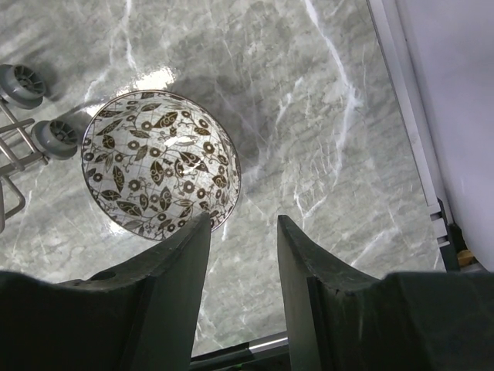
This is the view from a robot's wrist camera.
Q1. How much farther forward along the gripper's pointing direction is the leaf-painted bowl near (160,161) than the fingertips, in cm? Number only.
A1. 10.3

Q2. Is the leaf-painted bowl leftward or rightward of the gripper?
A2. left

